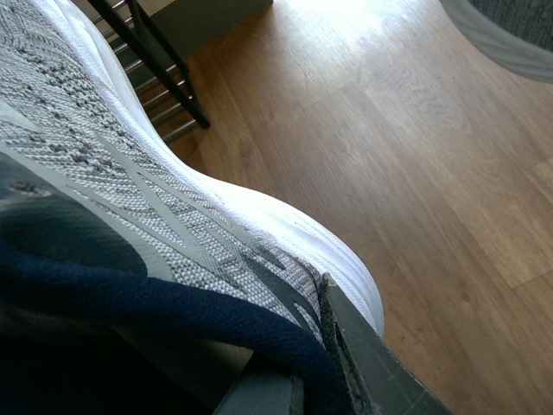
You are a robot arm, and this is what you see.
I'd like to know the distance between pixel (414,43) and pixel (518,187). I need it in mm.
349 mm

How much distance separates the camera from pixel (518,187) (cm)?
61.9 cm

